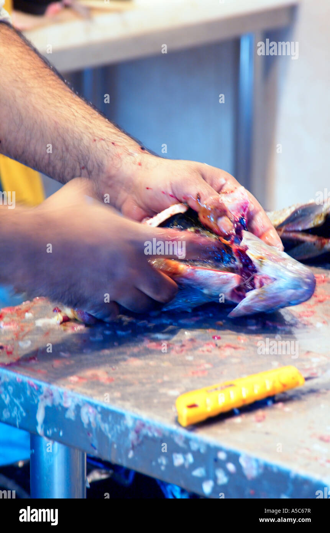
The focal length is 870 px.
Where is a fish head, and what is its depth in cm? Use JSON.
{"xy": [272, 278], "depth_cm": 96.3}
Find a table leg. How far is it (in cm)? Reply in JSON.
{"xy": [56, 469], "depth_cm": 85.8}
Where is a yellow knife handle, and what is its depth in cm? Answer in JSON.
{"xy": [235, 394], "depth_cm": 77.7}
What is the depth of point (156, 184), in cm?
111.1
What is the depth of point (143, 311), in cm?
98.5
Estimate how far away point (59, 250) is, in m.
0.887
